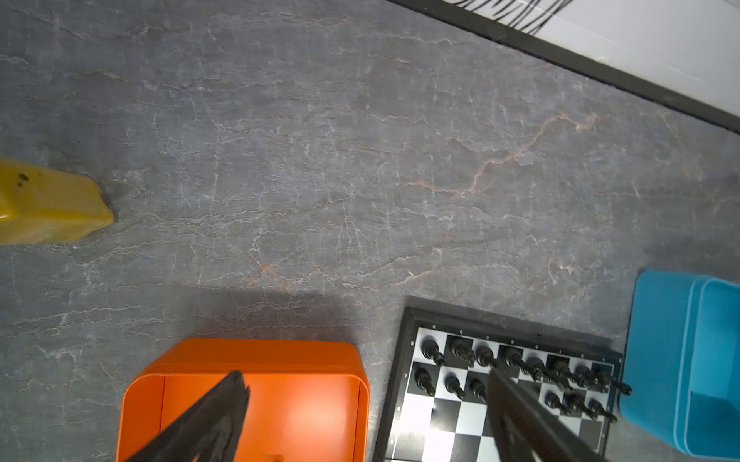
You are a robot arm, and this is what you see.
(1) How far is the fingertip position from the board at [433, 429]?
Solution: Distance is 0.236 metres.
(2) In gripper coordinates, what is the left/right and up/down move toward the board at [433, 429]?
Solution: It's 0.071 metres right and 0.204 metres down in the gripper's frame.
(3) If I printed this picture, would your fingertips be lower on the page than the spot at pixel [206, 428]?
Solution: No.
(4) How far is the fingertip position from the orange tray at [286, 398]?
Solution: Distance is 0.209 metres.
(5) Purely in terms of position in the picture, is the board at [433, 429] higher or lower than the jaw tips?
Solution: The board at [433, 429] is lower in the picture.
